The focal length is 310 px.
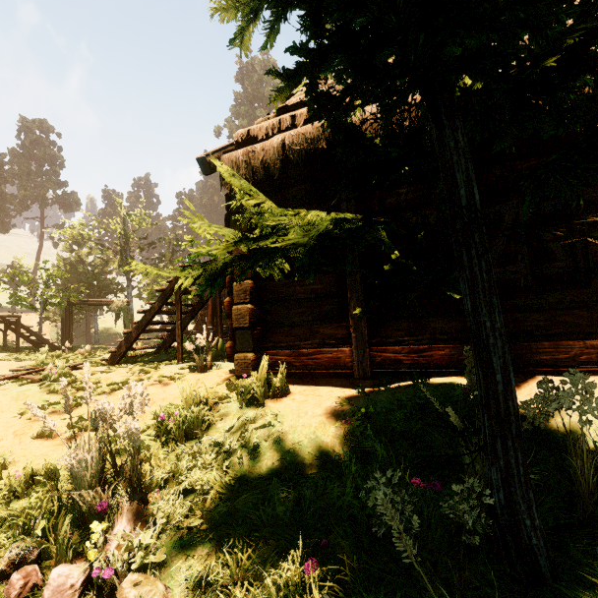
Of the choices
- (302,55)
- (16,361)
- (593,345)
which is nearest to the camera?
(302,55)

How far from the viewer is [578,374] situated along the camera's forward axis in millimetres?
1939

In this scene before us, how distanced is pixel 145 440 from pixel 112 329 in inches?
1764

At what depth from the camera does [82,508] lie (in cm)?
232

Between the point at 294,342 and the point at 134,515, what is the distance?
2.92 m

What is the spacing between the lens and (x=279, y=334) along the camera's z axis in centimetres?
492

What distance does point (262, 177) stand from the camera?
205 inches

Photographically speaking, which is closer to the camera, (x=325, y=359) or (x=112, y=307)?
(x=325, y=359)

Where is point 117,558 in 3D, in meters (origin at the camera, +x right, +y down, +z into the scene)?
(-1.19, 1.70, 2.05)

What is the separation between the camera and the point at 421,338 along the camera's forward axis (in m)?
4.16

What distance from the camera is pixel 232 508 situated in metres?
2.43

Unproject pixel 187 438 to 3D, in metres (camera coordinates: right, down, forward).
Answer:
(-1.27, 1.58, 3.56)

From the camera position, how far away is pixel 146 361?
8.35m

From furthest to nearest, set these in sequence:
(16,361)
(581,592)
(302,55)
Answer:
(16,361), (581,592), (302,55)

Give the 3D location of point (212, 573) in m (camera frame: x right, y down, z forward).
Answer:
(-0.54, 1.74, 1.98)

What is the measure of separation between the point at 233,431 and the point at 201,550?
1397 mm

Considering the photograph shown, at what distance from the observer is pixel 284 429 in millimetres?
3227

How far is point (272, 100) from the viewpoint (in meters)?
1.49

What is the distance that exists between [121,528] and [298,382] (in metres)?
3.24

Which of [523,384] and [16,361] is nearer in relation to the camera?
[523,384]

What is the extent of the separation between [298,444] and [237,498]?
2.35 feet

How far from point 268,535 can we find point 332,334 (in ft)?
9.12

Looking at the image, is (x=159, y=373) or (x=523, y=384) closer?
(x=523, y=384)
